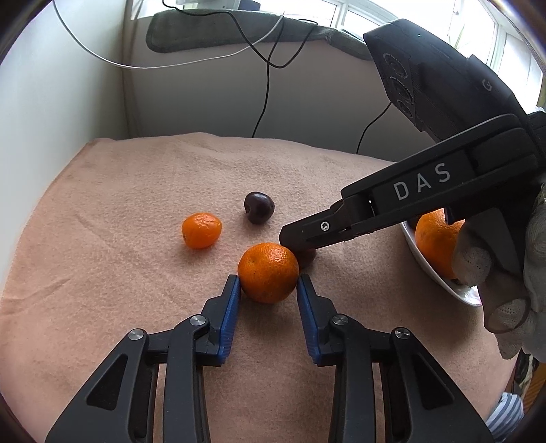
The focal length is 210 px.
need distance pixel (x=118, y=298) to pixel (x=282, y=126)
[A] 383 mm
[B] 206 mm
A
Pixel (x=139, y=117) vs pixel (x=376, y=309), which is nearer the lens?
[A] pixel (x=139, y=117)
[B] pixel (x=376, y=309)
B
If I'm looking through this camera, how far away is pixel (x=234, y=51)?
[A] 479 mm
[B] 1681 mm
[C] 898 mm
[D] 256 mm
D
